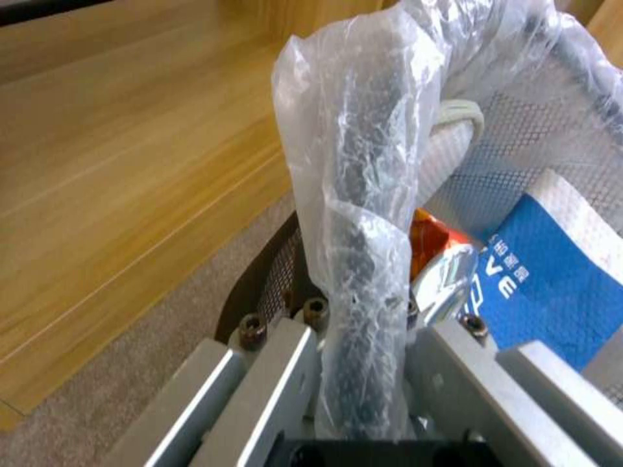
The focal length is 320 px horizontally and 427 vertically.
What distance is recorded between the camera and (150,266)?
373 millimetres

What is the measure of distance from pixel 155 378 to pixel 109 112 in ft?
0.92

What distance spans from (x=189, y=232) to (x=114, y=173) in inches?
4.23

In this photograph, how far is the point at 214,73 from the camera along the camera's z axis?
1.764 feet

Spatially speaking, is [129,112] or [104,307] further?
[129,112]

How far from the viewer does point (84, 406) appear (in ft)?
1.16

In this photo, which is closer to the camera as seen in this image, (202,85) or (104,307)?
(104,307)

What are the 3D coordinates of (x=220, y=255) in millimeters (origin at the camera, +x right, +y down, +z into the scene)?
(-135, 23, 475)

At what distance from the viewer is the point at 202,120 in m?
0.48

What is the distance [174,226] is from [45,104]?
23.2 cm

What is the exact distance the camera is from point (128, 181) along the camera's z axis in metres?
0.39

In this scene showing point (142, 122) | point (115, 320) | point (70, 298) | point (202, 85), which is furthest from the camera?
point (202, 85)

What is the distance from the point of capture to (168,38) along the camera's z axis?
55.5 cm

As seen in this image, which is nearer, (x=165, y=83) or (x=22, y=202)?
(x=22, y=202)

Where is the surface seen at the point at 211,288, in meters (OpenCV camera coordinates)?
(-0.142, 0.057, 0.453)

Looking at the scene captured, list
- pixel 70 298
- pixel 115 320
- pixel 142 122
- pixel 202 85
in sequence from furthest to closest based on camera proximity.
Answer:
pixel 202 85, pixel 142 122, pixel 115 320, pixel 70 298

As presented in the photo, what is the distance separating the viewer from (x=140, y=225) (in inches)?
14.53

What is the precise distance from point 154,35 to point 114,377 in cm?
42.8

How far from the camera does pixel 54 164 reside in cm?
37.9

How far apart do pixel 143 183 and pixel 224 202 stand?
3.99 inches

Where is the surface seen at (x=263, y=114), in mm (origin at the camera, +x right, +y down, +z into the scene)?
(-77, -148, 516)

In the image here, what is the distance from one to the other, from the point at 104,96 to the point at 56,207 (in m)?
0.16

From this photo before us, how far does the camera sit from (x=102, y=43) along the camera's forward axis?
50.3 cm
